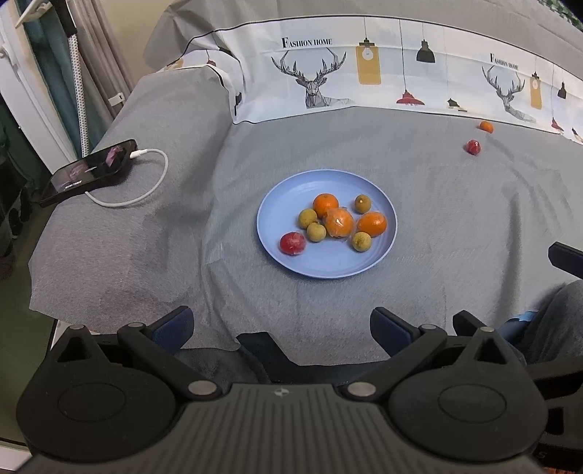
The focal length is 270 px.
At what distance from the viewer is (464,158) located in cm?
44.9

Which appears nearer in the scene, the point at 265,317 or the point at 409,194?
the point at 265,317

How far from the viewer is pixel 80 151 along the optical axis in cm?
71.3

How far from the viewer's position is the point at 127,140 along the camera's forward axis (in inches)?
11.79

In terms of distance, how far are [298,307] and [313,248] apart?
8.6cm

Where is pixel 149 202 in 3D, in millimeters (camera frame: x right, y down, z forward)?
(-148, -45, 270)

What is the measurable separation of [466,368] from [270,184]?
0.428 meters

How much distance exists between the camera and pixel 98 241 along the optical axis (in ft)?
0.758

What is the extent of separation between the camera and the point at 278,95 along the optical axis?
63.4 centimetres

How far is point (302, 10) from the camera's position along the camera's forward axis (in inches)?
19.42

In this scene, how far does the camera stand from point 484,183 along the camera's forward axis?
15.97 inches

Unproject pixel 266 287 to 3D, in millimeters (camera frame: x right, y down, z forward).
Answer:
(-23, 56, 347)

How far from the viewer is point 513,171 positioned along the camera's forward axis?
407 mm

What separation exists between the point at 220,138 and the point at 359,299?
37.2cm

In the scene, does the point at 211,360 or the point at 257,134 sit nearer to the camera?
the point at 211,360

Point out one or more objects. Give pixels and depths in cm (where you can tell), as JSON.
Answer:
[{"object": "blue plate", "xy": [292, 263], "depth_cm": 35.7}, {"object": "white charging cable", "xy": [165, 167]}, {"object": "phone", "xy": [89, 170], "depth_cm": 27.2}, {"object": "small orange", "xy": [485, 127], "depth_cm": 47.7}, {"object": "loose red fruit", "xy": [473, 147], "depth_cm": 44.3}]
